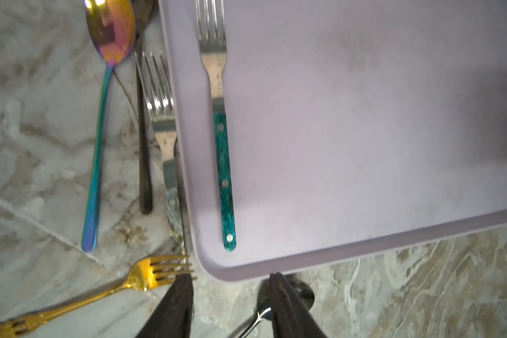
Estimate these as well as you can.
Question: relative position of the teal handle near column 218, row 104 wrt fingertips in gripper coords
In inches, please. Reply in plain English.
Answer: 0.5in to the left, 2.5in up and 4.7in forward in the gripper frame.

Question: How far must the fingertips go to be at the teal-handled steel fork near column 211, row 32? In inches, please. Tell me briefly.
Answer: 7.5in, roughly.

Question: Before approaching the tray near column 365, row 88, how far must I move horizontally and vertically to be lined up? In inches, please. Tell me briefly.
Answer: Move the gripper 5.2in to the right and 3.0in up.

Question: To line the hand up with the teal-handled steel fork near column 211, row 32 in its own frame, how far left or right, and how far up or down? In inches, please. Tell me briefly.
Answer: Go 0.8in to the left and 4.7in up.

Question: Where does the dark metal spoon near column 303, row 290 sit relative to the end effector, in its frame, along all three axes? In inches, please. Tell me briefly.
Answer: Estimate: 2.7in to the right, 3.5in down and 2.1in forward.

